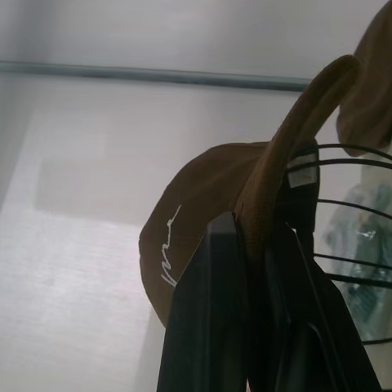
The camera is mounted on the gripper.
What's the z-distance of pixel (295, 123) from the camera (centimetres)? Answer in JSON. Answer: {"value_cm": 7.8}
What's the 3D distance pixel (87, 283) to pixel (295, 123) (centimetres)? Answer in JSON. Answer: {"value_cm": 79.3}
Is pixel (377, 316) or is pixel (97, 342) the farther one from the camera? Answer in JSON. Answer: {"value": "pixel (97, 342)"}
Which object, pixel (372, 45) or pixel (24, 346), has more distance to the camera? Answer in JSON. Answer: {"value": "pixel (24, 346)"}
Give the depth of pixel (346, 246) relative to the camera. Answer in centimetres. Answer in JSON. Answer: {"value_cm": 42.5}
